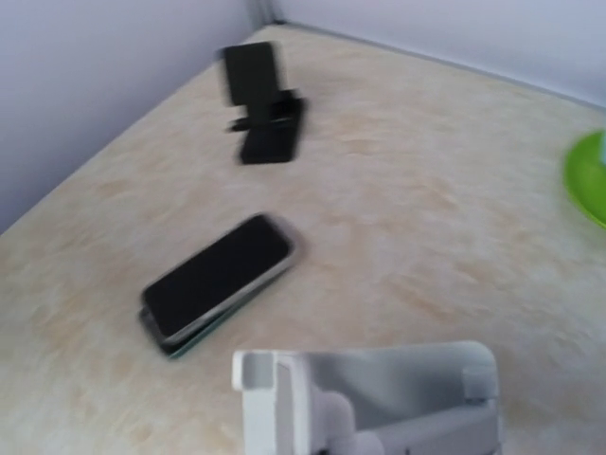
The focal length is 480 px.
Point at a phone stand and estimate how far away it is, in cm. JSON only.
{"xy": [272, 122], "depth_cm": 53.7}
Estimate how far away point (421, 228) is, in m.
0.450
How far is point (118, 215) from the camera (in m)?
0.560
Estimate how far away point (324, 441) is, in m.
0.097
